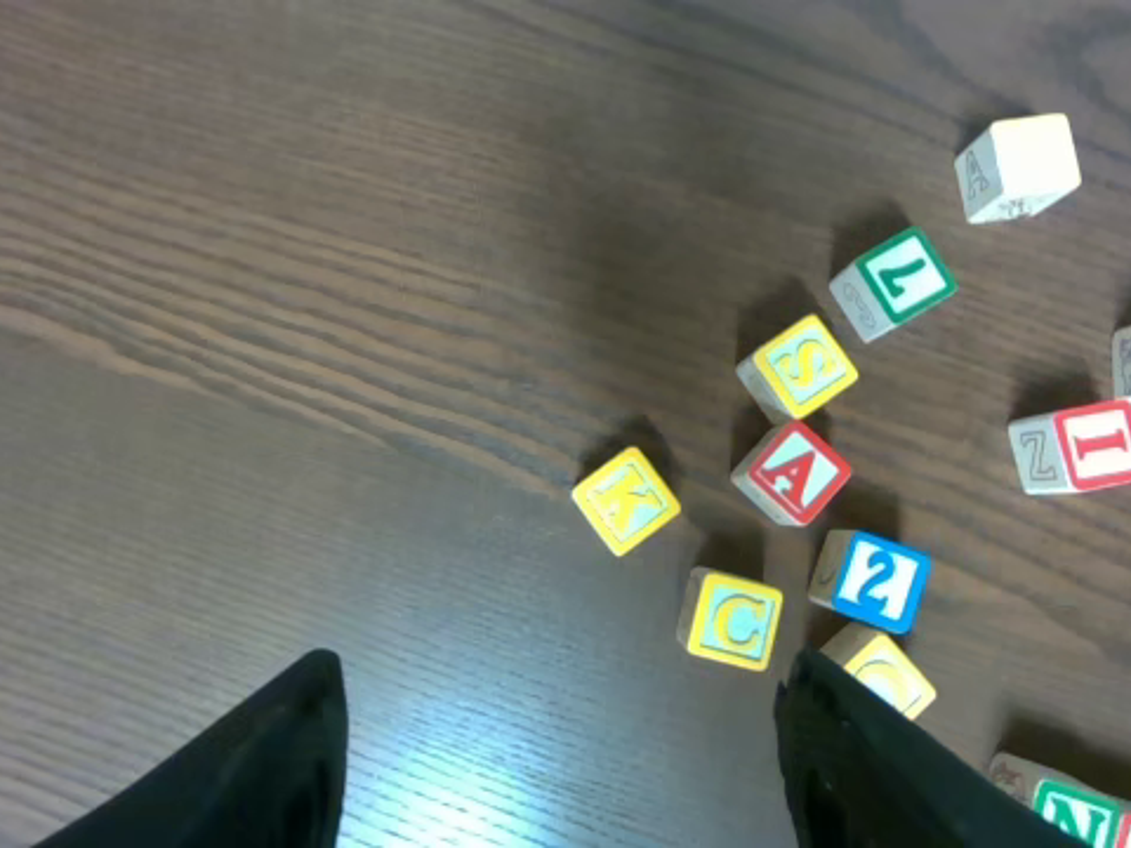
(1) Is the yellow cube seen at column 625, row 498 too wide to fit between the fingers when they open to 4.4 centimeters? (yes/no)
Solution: No.
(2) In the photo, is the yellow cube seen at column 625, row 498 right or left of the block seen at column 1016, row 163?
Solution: left
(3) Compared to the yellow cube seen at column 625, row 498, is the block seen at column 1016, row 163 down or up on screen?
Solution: up
